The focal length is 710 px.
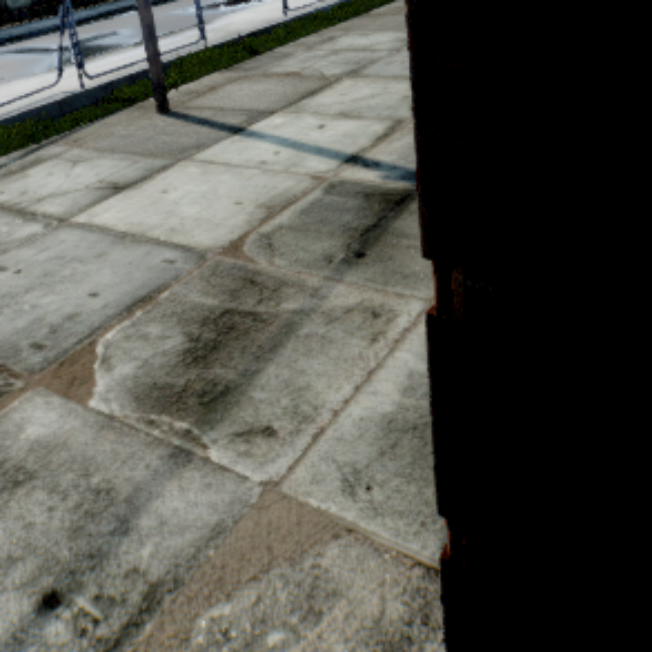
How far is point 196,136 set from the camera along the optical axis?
30.0 feet

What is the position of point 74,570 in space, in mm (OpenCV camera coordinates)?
(-1169, 1087, 3437)

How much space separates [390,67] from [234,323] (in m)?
7.79

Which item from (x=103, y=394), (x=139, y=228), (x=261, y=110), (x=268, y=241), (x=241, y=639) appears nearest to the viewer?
(x=241, y=639)

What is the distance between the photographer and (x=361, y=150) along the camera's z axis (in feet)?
26.3

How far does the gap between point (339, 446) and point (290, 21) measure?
1619 centimetres

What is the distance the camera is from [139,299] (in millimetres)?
5515

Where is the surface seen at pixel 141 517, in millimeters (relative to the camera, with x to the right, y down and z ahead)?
(-927, 907, 3678)

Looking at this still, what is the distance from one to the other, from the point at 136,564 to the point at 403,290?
2.69 metres

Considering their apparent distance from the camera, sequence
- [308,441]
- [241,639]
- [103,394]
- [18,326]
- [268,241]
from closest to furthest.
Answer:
[241,639], [308,441], [103,394], [18,326], [268,241]

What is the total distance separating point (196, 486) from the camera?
3.83m

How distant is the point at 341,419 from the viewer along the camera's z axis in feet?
13.7

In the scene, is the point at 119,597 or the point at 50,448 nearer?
the point at 119,597

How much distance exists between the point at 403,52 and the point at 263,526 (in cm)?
1066

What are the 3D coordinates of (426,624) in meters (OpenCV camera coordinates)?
(0.36, 1.12, 3.15)

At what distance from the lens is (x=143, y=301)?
18.0 feet

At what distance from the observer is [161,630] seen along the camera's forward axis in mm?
3173

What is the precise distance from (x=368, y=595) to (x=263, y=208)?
4283 millimetres

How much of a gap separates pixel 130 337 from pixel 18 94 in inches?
403

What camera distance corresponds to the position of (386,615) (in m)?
3.19

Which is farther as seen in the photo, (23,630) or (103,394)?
(103,394)

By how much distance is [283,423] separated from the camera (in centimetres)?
418

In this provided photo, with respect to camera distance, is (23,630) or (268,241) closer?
(23,630)
